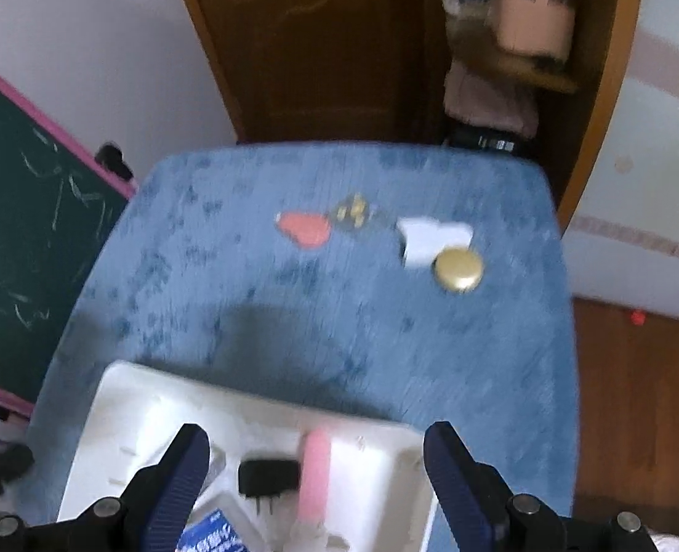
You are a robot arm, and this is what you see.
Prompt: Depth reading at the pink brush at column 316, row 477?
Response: ~27.7 centimeters

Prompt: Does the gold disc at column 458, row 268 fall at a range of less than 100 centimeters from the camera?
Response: yes

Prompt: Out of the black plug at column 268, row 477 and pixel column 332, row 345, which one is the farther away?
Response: pixel column 332, row 345

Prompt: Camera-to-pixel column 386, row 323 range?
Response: ~38.7 centimeters

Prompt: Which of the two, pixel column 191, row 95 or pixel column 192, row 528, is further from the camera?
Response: pixel column 191, row 95

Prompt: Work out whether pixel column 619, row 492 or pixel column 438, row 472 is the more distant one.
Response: pixel column 619, row 492

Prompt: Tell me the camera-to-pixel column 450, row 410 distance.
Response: ~32.6 centimeters

